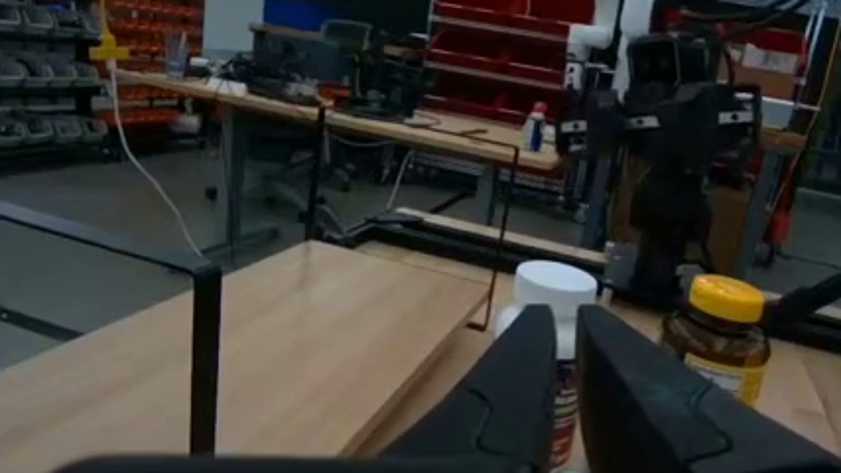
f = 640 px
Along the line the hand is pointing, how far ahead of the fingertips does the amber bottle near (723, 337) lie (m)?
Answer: About 0.275 m
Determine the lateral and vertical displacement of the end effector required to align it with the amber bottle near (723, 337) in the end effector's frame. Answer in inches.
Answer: 5.0 in right; 6.1 in down
